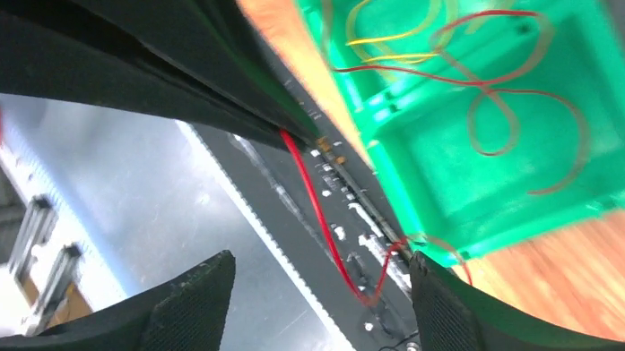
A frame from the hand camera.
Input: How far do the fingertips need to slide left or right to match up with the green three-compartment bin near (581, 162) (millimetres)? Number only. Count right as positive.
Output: +186
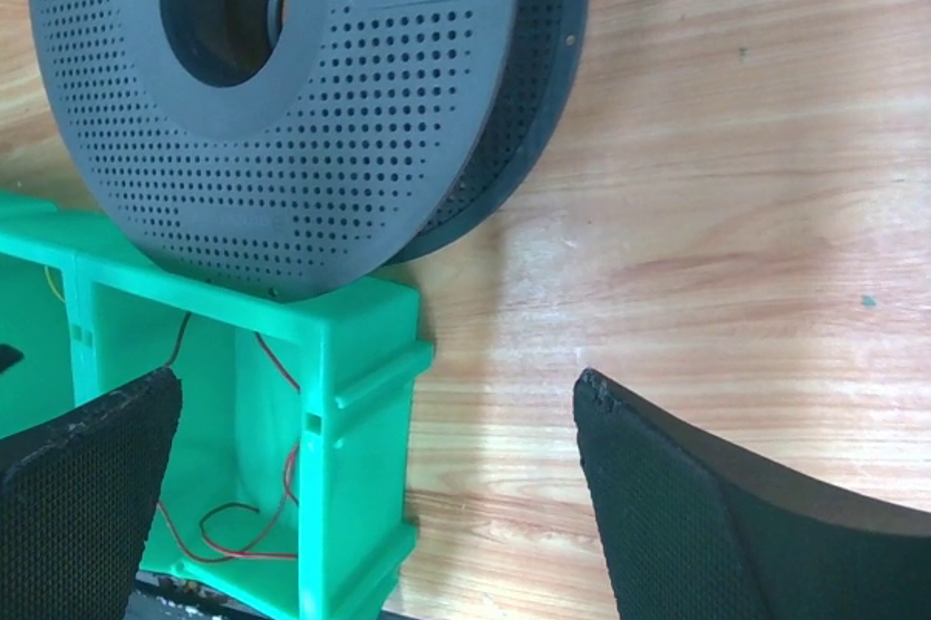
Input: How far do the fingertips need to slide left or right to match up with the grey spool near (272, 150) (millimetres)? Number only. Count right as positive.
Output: -35
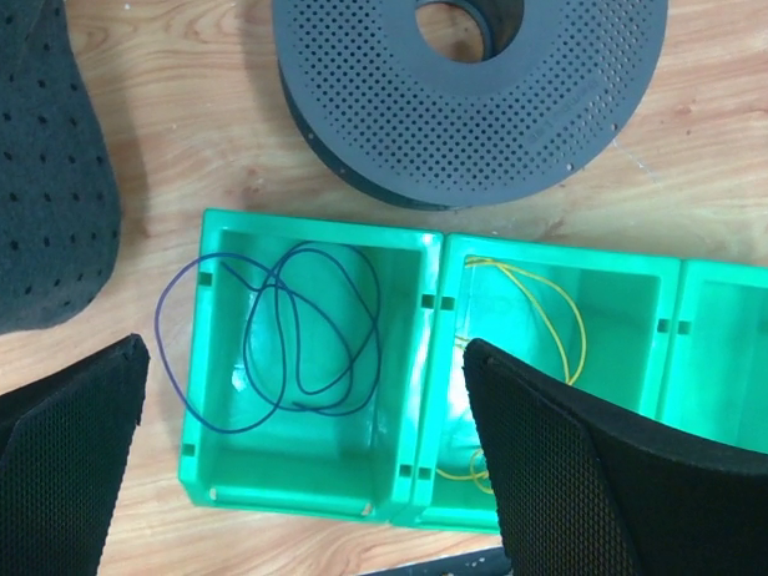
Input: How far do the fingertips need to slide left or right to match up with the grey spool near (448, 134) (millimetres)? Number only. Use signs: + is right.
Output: +70
